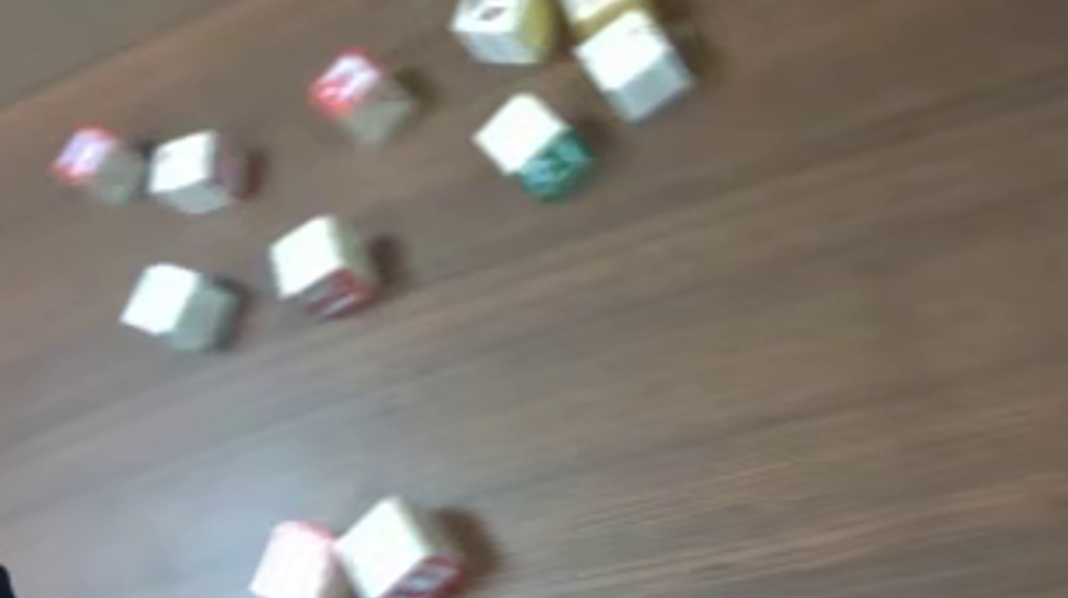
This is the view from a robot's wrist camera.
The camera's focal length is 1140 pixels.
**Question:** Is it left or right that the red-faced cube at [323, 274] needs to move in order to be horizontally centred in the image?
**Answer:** right

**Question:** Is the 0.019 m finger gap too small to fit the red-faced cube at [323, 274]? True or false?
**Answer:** true

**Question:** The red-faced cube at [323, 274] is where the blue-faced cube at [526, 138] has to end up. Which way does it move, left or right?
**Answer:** left

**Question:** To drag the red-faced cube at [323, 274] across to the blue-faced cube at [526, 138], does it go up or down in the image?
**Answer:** up

